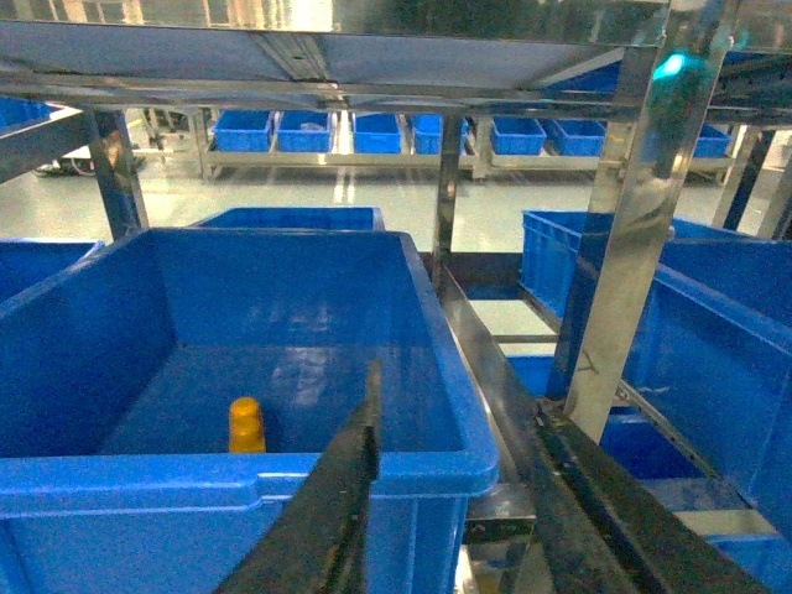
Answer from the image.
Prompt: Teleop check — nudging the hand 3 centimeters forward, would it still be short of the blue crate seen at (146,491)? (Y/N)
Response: Y

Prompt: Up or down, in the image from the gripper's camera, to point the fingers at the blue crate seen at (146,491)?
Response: down

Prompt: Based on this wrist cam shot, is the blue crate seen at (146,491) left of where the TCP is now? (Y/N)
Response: Y

